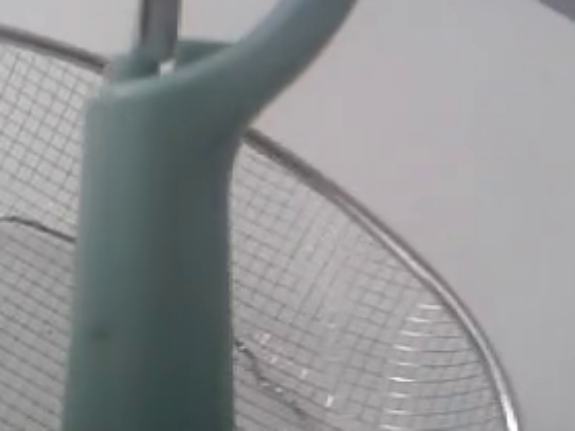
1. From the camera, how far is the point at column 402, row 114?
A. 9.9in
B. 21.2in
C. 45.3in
B
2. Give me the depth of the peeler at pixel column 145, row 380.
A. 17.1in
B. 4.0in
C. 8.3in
B
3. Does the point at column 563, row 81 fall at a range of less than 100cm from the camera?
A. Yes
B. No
A
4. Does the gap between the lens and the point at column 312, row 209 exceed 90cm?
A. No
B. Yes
A
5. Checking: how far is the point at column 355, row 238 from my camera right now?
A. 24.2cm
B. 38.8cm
B
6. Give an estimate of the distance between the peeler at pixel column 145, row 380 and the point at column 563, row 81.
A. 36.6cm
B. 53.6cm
B
